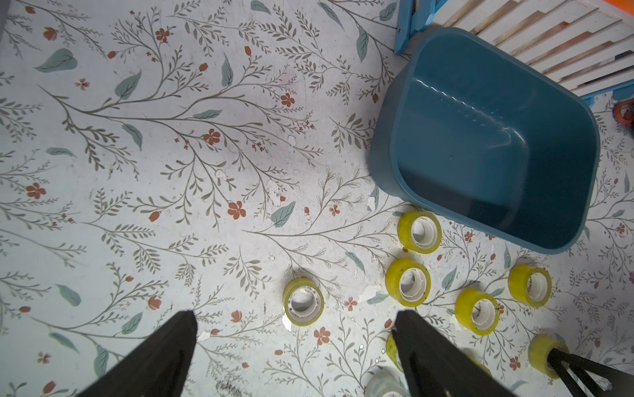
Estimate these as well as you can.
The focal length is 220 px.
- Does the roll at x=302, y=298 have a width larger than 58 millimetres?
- No.
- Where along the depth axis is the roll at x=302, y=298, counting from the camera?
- ~24.8 centimetres.
